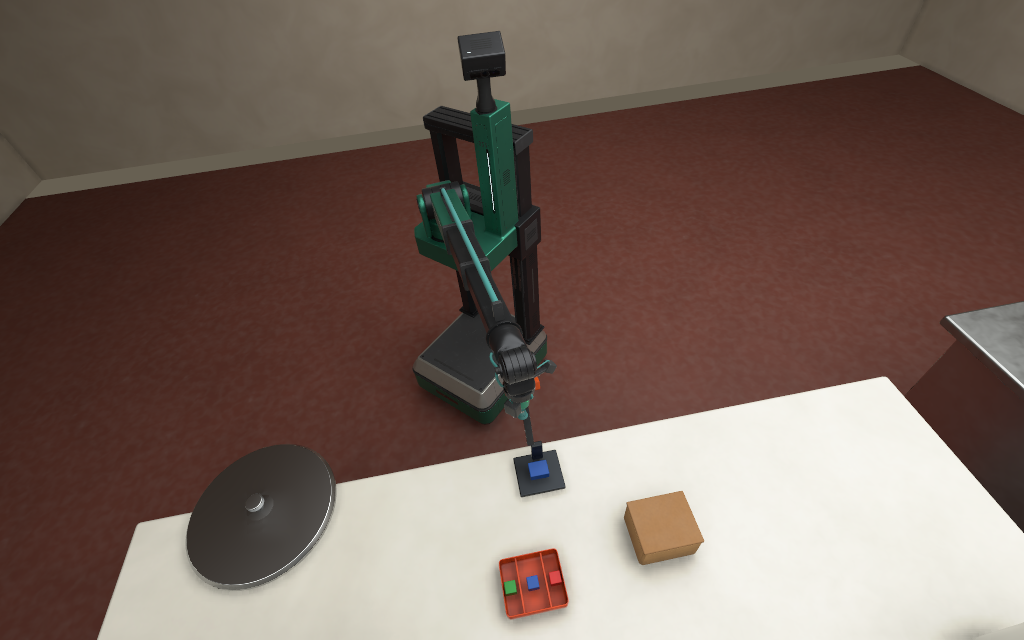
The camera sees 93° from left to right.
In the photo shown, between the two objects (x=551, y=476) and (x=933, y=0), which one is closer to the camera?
(x=551, y=476)

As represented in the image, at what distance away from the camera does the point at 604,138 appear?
4240 mm

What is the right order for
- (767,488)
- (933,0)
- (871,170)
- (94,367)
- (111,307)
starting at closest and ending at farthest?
(767,488) → (94,367) → (111,307) → (871,170) → (933,0)

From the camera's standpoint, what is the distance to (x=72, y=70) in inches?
152.09

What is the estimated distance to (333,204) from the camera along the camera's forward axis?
150.48 inches

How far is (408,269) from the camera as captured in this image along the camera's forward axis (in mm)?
3229

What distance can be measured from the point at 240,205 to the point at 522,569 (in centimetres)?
384.1

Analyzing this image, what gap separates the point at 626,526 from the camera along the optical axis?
119.2 centimetres

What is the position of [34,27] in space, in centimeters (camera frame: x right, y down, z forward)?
(-356.3, -218.3, 363.0)

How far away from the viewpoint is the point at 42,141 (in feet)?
13.746

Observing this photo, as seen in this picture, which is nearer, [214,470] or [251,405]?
[214,470]

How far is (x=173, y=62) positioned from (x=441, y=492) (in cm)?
448.2

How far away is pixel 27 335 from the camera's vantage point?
3047 mm

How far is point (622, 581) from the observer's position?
43.75 inches

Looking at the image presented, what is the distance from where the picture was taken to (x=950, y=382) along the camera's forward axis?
1.656 metres

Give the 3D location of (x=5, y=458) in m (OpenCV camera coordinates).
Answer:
(-2.550, 0.697, 2.449)

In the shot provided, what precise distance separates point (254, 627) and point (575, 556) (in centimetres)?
74.6

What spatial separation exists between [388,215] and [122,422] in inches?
81.08

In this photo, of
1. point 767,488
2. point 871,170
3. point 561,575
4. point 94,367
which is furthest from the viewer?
point 871,170

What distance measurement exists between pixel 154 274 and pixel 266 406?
163.8 cm

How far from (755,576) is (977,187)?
387.3 centimetres

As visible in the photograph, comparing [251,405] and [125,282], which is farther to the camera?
[125,282]

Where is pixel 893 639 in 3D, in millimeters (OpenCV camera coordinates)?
(788, 660, 1004)
